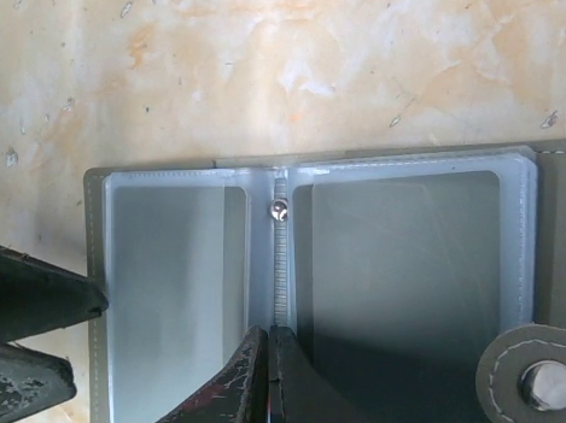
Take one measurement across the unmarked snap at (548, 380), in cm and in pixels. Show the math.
Actual span: about 1.1 cm
Opposite edges: (547, 360), (551, 410)
Apparent span = sqrt((551 - 547)^2 + (410 - 360)^2) = 50 px
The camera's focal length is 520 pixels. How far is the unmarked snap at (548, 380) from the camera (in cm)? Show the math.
Depth = focal length * actual span / apparent span = 520 * 1.1 / 50 = 11.4 cm
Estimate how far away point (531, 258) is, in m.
0.117
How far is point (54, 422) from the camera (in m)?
0.218
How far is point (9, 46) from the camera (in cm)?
21.6
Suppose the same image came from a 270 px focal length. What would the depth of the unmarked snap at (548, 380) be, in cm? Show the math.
Depth = focal length * actual span / apparent span = 270 * 1.1 / 50 = 5.9 cm
